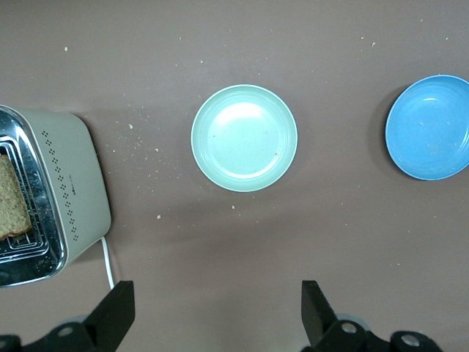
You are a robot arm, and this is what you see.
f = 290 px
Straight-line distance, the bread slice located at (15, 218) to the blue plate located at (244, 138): 37.9 cm.
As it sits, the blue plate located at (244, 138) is 1.6 cm tall.
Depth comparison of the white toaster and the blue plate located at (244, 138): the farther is the blue plate.
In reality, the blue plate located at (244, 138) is 19.8 cm wide.
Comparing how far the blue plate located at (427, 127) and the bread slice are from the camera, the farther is the blue plate.
